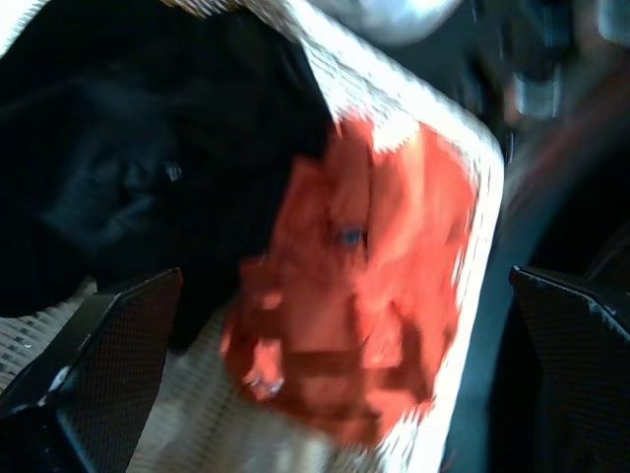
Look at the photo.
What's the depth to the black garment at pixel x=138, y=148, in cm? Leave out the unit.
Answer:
21.8
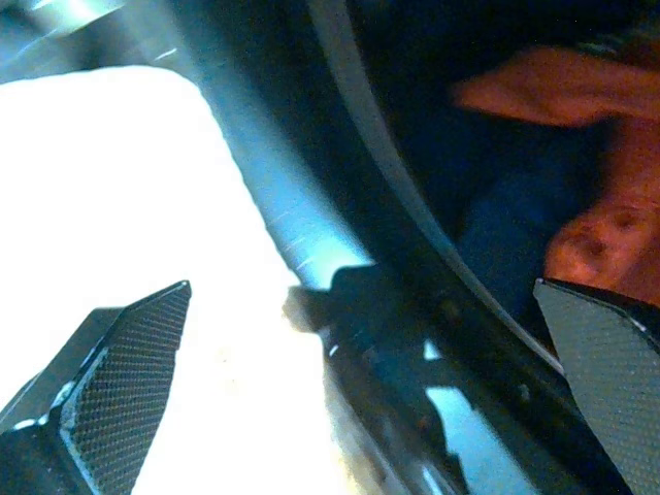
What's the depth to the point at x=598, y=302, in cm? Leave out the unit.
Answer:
7.8
